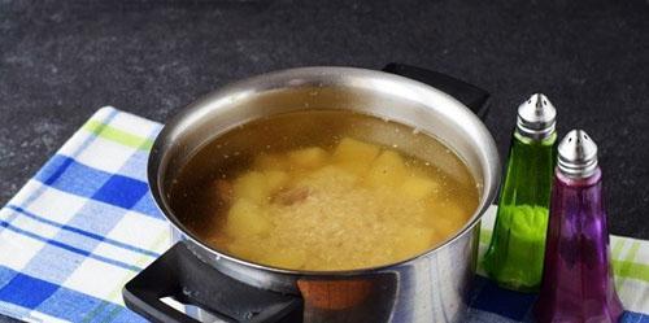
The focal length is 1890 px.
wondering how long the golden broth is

Somewhere around 0.181 m.

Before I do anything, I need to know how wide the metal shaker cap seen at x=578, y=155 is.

Something like 0.021 m.

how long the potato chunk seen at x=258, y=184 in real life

I make the potato chunk seen at x=258, y=184 about 0.034 m.

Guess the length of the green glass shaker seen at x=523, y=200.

Roughly 0.121 m.

